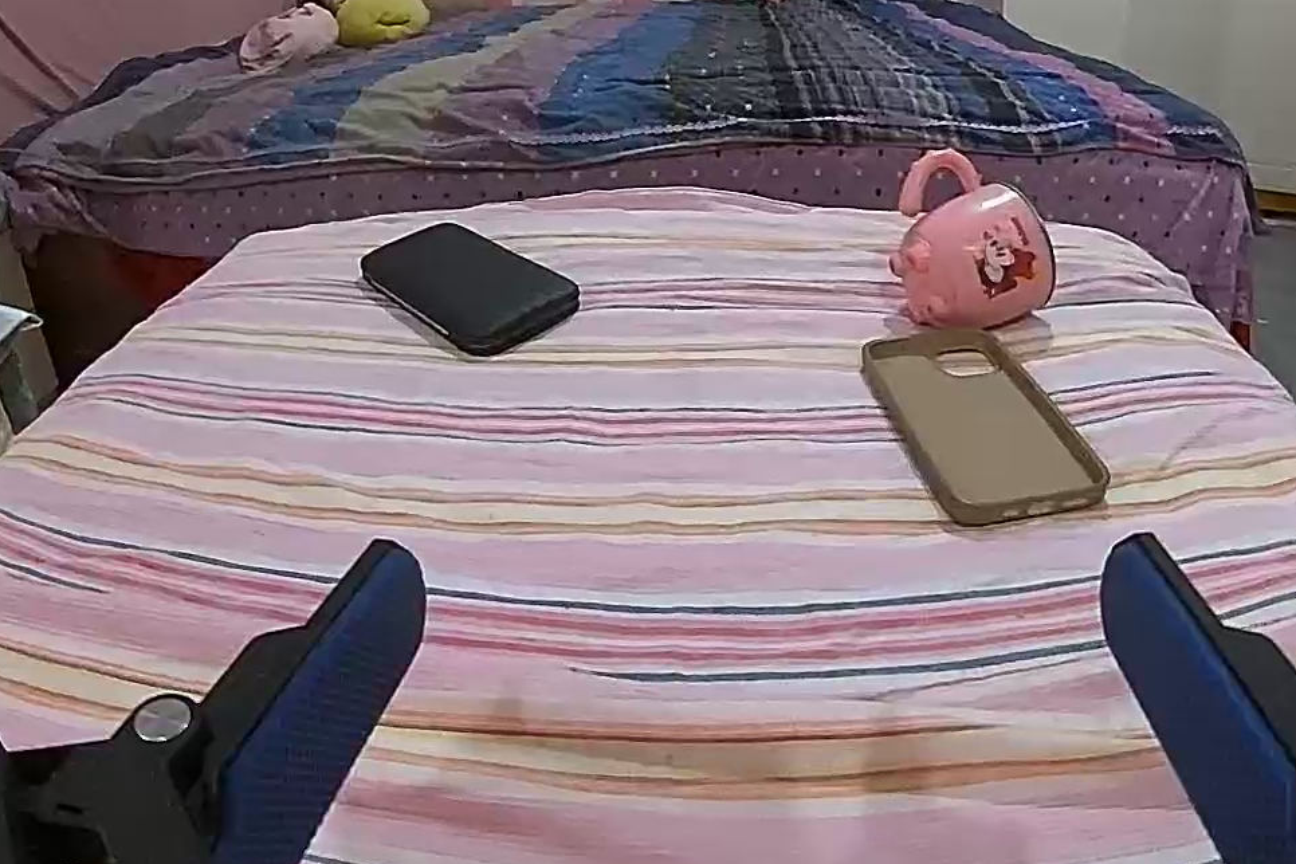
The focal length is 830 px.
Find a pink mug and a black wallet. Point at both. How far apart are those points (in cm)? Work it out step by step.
Pink mug: pixel (977, 264), depth: about 43.5 cm
Black wallet: pixel (478, 294), depth: about 47.3 cm
Gap in the image plane: about 28.4 cm
Depth gap = 47.3 - 43.5 = 3.8 cm
Total distance = sqrt(gap in the image plane^2 + depth gap^2) = sqrt(28.4^2 + 3.8^2) = 28.7 cm
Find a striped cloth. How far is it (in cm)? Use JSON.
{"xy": [761, 839], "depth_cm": 18.9}
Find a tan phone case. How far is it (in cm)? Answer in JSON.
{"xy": [993, 446], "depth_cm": 35.6}
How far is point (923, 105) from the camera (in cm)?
104.2
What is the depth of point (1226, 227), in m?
0.991
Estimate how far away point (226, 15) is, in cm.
181.4
